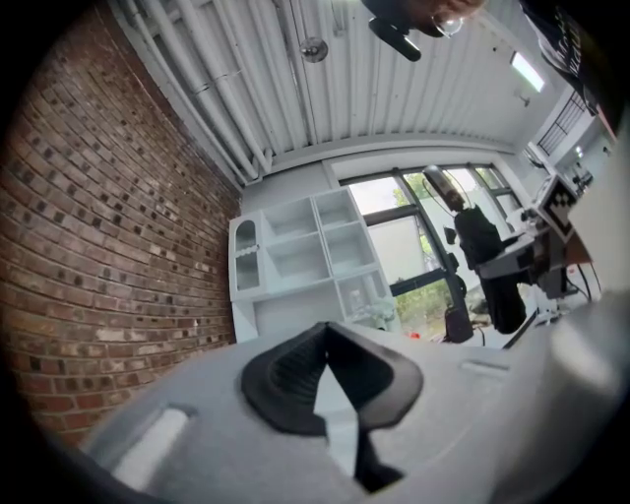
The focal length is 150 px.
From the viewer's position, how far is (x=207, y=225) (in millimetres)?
939

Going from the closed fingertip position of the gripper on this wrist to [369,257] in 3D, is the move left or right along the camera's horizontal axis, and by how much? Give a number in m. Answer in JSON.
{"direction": "right", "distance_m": 0.317}

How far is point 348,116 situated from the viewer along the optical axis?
128.2cm

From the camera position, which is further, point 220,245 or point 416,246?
point 416,246

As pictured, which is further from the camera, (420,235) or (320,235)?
(420,235)

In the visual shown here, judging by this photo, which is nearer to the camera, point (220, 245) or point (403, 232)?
point (220, 245)

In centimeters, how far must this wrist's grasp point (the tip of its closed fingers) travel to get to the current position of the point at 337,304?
101.5

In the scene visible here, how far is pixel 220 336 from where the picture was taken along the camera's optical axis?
0.783 meters

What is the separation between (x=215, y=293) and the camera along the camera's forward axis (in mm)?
872

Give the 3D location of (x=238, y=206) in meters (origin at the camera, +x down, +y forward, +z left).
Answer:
(-0.469, 1.449, 0.872)

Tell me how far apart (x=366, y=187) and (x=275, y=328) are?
1850mm

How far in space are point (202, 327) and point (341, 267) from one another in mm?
991

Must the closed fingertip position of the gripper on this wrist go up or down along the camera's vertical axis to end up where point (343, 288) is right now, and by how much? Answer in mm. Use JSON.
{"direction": "down", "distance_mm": 234}

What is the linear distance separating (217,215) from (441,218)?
237.2 centimetres

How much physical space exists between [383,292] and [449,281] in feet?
3.515

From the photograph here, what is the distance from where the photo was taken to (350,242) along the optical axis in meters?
1.127

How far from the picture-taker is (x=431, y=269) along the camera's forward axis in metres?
1.401

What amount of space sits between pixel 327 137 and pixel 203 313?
6.668 feet

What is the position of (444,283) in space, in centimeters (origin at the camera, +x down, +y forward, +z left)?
(36.5, 127.7, -131.8)

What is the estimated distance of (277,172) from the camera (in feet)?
5.324

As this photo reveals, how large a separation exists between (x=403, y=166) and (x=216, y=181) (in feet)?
7.280

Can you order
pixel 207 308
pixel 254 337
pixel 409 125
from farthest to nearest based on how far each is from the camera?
pixel 409 125
pixel 254 337
pixel 207 308

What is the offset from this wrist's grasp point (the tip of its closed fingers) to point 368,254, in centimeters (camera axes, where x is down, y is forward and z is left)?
(-2.2, 83.5, -31.3)

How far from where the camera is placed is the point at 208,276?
0.850 m

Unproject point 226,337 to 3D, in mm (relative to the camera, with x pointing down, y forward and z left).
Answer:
(604, 837, 638)

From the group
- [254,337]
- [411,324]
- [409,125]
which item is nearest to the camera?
[254,337]

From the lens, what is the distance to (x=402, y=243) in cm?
153.3
